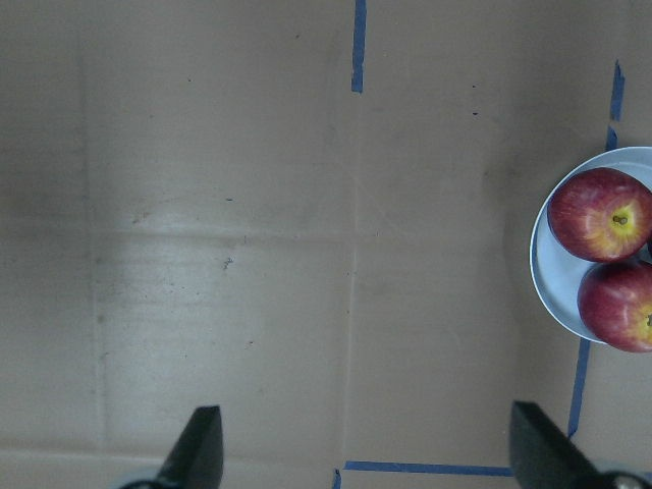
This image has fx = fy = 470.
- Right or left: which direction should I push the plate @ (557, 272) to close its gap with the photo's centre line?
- left
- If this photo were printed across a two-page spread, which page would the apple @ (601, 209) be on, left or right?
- right
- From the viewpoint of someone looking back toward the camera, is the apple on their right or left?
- left
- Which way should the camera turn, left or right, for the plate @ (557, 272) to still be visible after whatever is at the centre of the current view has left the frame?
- right
